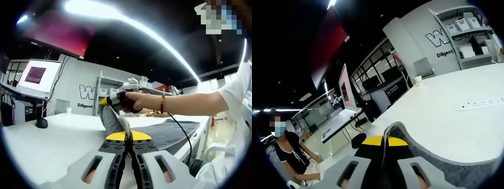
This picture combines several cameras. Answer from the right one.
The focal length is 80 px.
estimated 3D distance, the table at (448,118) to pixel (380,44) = 13.2ft
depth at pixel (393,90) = 7.5ft
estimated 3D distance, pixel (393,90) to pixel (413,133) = 6.8ft
